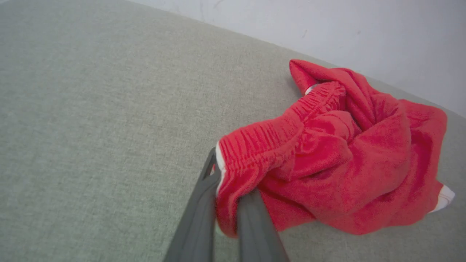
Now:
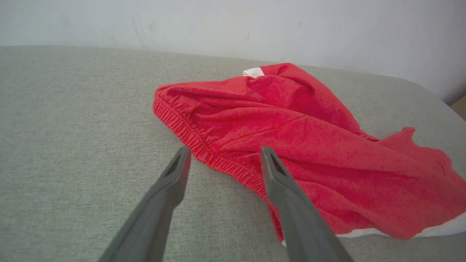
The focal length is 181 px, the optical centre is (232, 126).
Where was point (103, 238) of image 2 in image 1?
[170, 160]
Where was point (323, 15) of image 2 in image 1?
[388, 26]
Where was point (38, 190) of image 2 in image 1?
[116, 106]
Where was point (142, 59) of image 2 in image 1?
[210, 28]
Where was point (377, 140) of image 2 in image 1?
hidden
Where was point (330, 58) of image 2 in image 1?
[382, 72]
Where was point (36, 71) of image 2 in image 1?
[118, 15]
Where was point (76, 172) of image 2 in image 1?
[151, 99]
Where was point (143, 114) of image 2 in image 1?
[212, 69]
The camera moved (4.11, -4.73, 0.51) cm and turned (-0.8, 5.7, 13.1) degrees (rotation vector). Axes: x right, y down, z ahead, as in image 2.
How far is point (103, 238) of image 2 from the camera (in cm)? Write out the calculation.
Match in image 1: (170, 160)
Lens distortion: small
Without the rotation = (170, 160) rotated by (0.8, -5.7, -13.1) degrees = (159, 174)
Parallax in y = 174 - 238 = -64 px
Pixels from centre = 174 - 126 = 48 px
Depth = (focal length * move down - pixels from centre * move ahead) / parallax = (181 * (-4.73) - 48 * 0.51) / (-64) = (-856.13 - 24.48) / (-64) = -880.61 / (-64) = 13.8 cm
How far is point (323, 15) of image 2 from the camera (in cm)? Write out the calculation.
Match in image 1: (388, 26)
Lens distortion: too large to triangulate
Depth ≈ 44.4 cm
